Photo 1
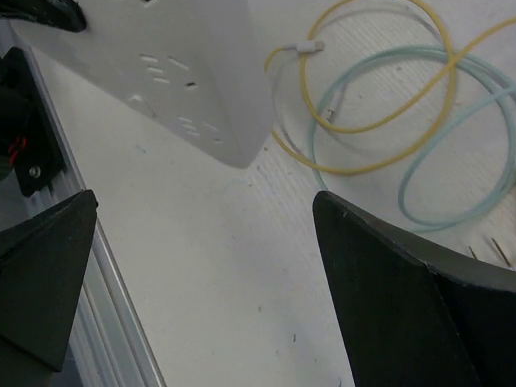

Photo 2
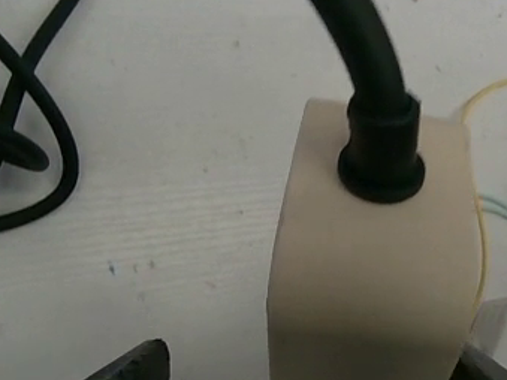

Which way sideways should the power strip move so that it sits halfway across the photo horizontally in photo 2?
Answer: Left
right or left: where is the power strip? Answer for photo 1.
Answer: Left
